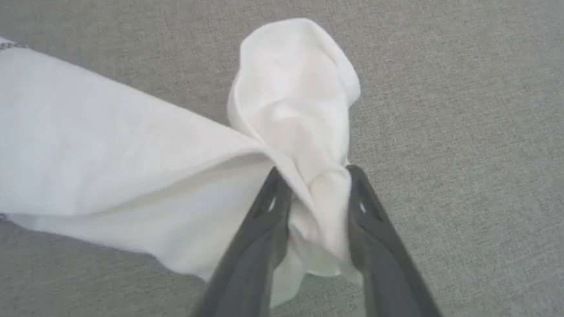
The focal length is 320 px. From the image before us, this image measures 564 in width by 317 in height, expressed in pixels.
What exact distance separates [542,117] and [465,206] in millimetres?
64

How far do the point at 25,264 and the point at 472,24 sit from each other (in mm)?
249

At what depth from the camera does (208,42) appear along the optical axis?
6.60 inches

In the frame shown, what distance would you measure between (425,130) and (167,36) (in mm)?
141

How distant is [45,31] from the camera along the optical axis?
174 mm

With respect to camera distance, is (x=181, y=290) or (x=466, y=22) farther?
(x=466, y=22)

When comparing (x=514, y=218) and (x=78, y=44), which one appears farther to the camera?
(x=78, y=44)

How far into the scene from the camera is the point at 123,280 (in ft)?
0.457

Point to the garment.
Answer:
[51,125]

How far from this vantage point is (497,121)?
153 millimetres

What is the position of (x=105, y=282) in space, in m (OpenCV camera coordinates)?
(-0.073, 0.051, 0.139)

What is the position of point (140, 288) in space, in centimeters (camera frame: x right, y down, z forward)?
(-5.8, 5.3, 13.8)

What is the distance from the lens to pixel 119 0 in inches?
7.02

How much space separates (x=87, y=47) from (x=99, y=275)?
0.113 metres

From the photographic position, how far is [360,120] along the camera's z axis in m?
0.155

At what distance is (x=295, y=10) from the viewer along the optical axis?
0.565 feet

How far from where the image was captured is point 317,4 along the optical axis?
0.569 feet

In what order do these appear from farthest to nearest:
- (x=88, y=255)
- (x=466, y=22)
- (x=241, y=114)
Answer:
(x=466, y=22)
(x=88, y=255)
(x=241, y=114)
